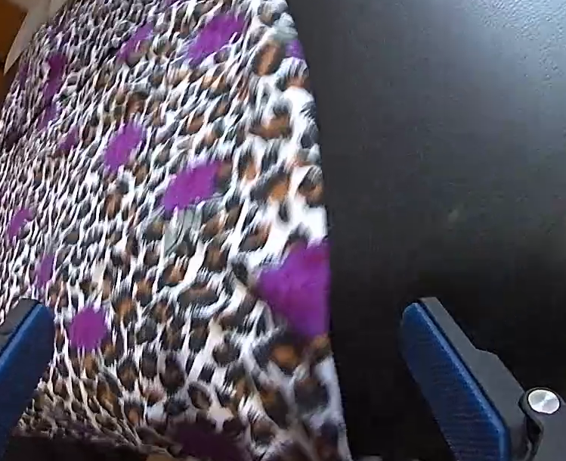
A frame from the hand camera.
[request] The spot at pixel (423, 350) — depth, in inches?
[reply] The spot at pixel (423, 350) sits about 4.5 in away.
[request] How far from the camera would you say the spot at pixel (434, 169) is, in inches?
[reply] Looks like 6.5 in.
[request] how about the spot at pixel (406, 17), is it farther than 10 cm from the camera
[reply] yes
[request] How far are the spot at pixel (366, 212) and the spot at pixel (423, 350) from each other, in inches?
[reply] They're about 2.9 in apart.
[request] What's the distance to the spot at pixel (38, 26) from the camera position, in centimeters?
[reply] Roughly 87.3 cm from the viewpoint.
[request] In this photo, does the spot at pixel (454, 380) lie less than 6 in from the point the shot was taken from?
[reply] yes
